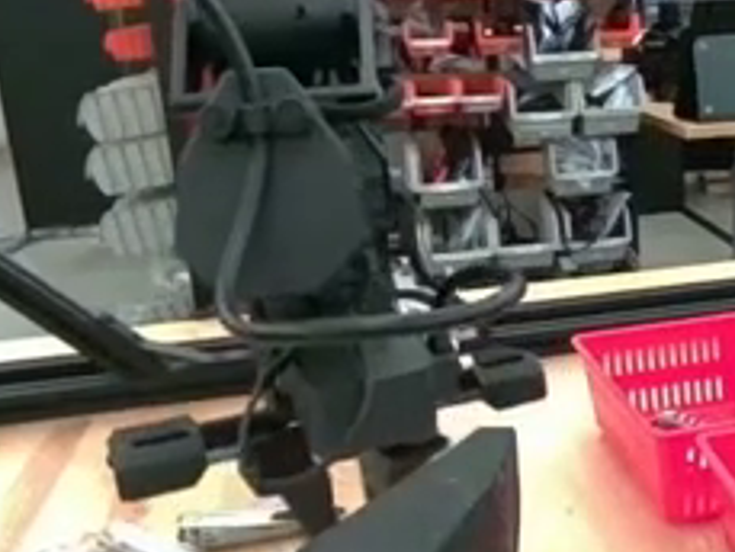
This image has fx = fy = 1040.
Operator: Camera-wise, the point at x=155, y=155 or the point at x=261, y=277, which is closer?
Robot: The point at x=261, y=277.
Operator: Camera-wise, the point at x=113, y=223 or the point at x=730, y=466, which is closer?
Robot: The point at x=730, y=466.
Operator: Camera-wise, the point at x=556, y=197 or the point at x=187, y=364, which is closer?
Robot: The point at x=187, y=364.
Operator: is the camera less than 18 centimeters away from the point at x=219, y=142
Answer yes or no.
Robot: No.
